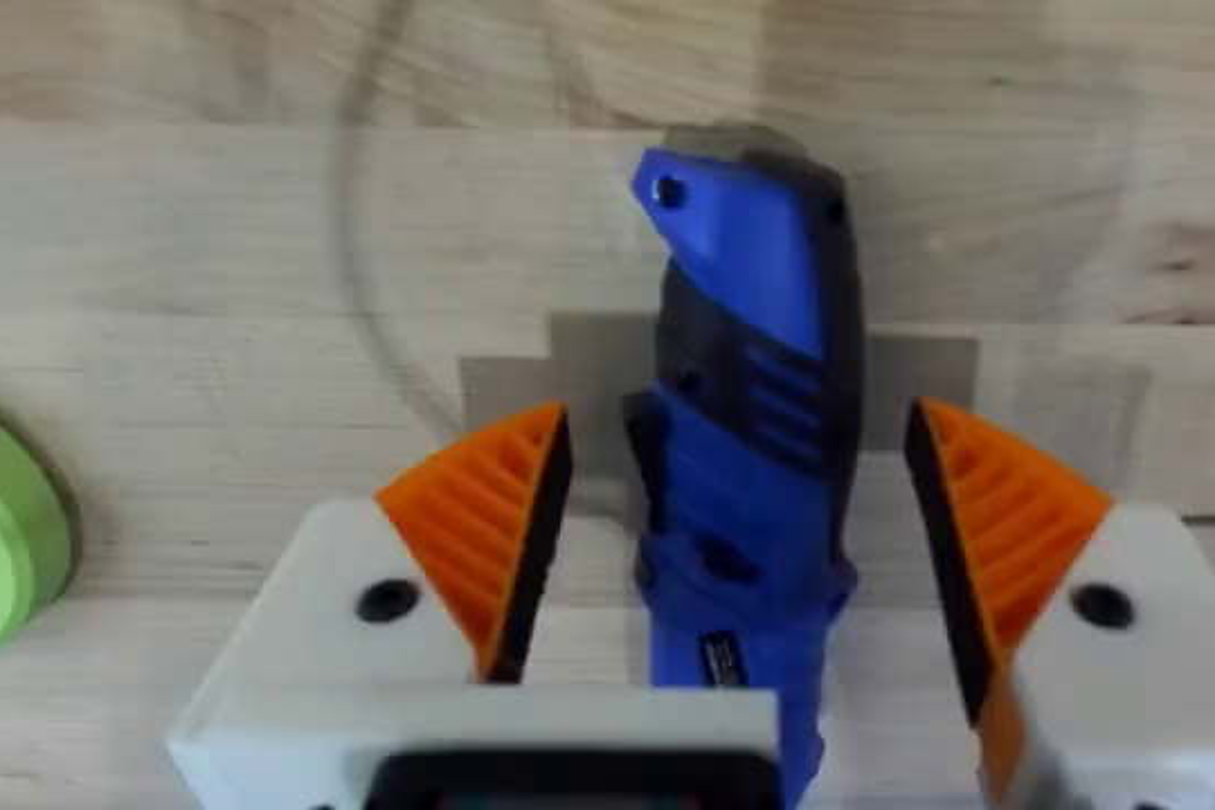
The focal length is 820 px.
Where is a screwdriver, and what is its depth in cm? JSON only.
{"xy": [743, 406], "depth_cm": 17.4}
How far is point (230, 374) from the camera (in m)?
0.211
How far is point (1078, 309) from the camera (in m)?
0.204
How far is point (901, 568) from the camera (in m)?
0.238
